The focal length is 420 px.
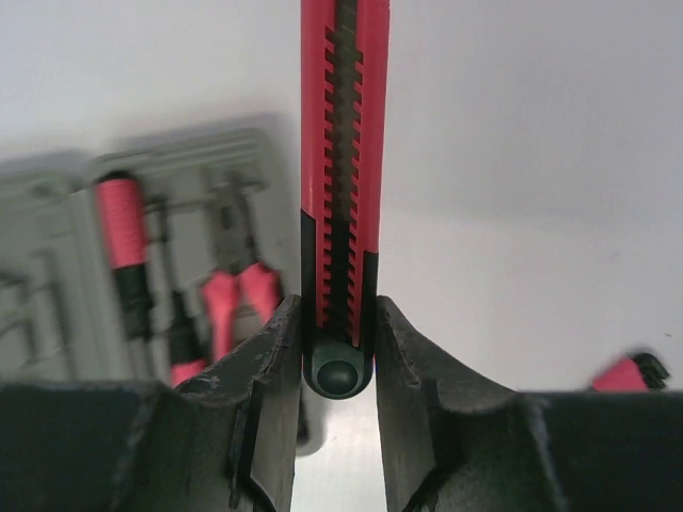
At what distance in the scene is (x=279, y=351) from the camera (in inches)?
3.71

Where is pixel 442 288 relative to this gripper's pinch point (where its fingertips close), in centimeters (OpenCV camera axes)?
(6.5, 0.4, 12.0)

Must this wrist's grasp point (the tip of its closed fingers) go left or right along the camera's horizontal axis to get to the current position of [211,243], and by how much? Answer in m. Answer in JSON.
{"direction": "left", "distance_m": 0.079}

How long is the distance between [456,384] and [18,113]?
336 millimetres

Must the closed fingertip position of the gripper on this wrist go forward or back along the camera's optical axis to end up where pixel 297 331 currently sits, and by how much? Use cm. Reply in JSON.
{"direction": "back", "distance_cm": 3.5}

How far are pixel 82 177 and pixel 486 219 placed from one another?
267 millimetres

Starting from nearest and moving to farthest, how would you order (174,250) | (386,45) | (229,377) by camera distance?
(229,377) → (386,45) → (174,250)

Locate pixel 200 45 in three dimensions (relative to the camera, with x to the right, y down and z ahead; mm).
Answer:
(-95, -138, 271)

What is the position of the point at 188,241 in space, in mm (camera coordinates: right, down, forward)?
(-96, -9, 255)

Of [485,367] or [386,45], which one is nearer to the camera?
[386,45]

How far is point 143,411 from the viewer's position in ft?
0.108

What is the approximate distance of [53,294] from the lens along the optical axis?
269 millimetres

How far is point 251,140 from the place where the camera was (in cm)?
25.0

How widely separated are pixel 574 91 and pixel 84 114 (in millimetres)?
320

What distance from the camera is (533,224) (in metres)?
0.266

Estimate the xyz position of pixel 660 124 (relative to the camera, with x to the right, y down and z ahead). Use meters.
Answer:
(0.199, -0.083, 0.260)

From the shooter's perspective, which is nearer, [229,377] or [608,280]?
[229,377]

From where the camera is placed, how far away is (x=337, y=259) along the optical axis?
128 mm

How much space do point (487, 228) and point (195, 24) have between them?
0.232 metres

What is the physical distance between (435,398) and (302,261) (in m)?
0.075

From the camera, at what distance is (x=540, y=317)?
10.54 inches

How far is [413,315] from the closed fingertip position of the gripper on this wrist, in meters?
0.132

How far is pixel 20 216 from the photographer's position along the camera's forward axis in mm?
275

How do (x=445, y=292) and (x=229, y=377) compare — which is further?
(x=445, y=292)

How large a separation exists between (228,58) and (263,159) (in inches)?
3.04

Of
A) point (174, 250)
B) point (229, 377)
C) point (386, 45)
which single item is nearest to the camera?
point (229, 377)

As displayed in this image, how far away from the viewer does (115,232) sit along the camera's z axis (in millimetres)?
251
